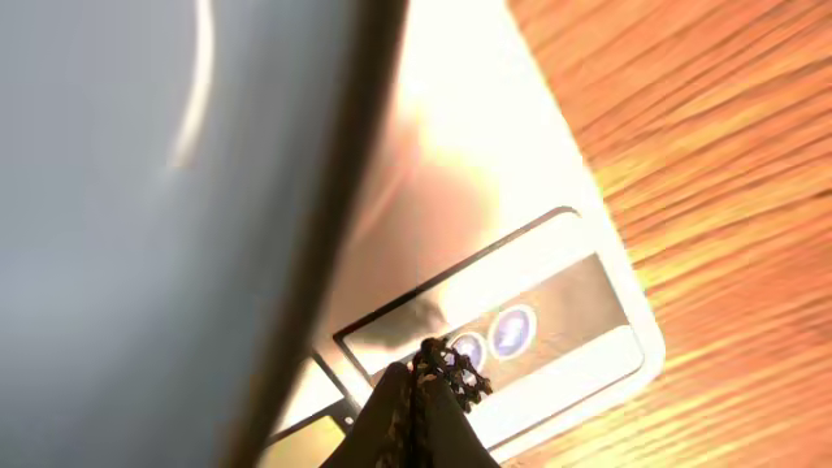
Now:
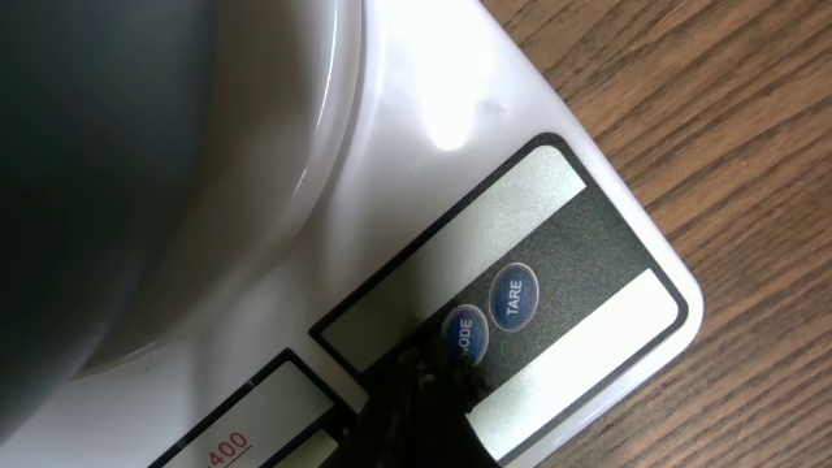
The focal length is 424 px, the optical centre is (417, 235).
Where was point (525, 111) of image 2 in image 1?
[555, 185]
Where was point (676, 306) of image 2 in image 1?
[640, 355]
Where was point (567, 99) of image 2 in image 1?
[589, 160]
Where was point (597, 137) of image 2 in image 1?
[606, 198]
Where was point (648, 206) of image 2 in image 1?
[636, 263]
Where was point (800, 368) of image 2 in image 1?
[719, 410]
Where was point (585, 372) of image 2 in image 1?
[554, 397]
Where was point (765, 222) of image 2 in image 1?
[723, 293]
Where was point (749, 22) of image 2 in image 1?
[755, 123]
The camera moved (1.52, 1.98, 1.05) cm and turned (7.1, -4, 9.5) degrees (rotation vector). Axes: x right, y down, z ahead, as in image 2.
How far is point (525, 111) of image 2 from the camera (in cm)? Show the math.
In image 1: (555, 185)
Lens distortion: small
Corrected for the turn = (555, 185) rotated by (-7.1, 4, -9.5) degrees = (581, 212)
Shift in y = 212 - 111 = 101 px
Pixels from centre = 212 - 235 = -23 px
Depth = (focal length * move down - pixels from centre * move ahead) / shift = (424 * 1.98 - (-23) * 1.05) / 101 = (839.52 - (-24.15)) / 101 = 863.67 / 101 = 8.6 cm
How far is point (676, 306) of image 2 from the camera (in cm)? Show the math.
In image 1: (640, 355)
Lens distortion: small
Corrected for the turn = (640, 355) rotated by (-7.1, 4, -9.5) degrees = (712, 375)
Shift in y = 375 - 306 = 69 px
Pixels from centre = 375 - 235 = 140 px
Depth = (focal length * move down - pixels from centre * move ahead) / shift = (424 * 1.98 - 140 * 1.05) / 69 = (839.52 - 147) / 69 = 692.52 / 69 = 10.0 cm
